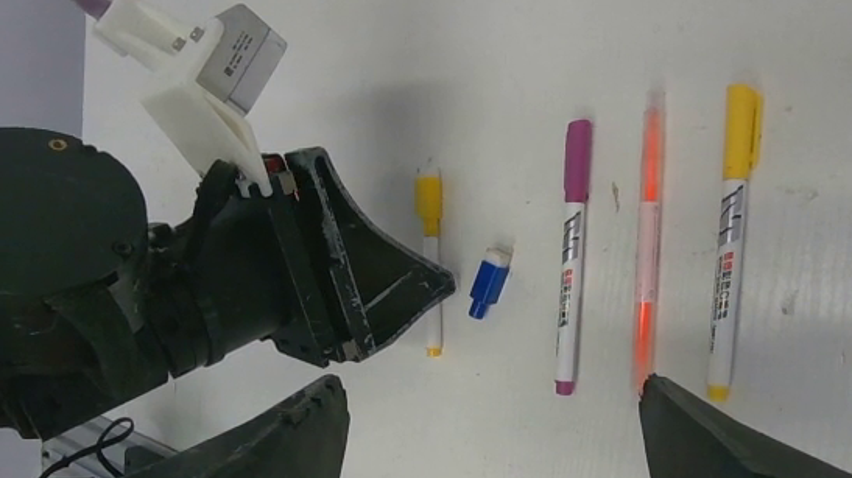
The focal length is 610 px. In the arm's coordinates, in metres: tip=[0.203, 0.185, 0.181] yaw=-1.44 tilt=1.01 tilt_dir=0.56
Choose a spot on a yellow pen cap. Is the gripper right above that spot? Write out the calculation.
Yellow pen cap: pixel (742, 144)
Going straight down, the gripper lands at: (690, 355)
Offset right in the picture ~ 0.026 m
Offset up in the picture ~ 0.094 m
Picture right, in the arm's axes = (cos(yaw), sin(yaw)) = (cos(-1.44), sin(-1.44)) = (0.130, -0.991)
Picture up, in the arm's axes = (-sin(yaw), cos(yaw)) = (0.991, 0.130)
Move = offset right * picture right + offset up * picture up = 0.026 * (0.130, -0.991) + 0.094 * (0.991, 0.130) = (0.097, -0.014) m
Goal = tip + move = (0.203, 0.185) + (0.097, -0.014) = (0.300, 0.171) m
Distance to move = sqrt(0.097**2 + (-0.014)**2) = 0.098 m
Lined up (within 0.02 m)? 0.098 >= 0.02, so no
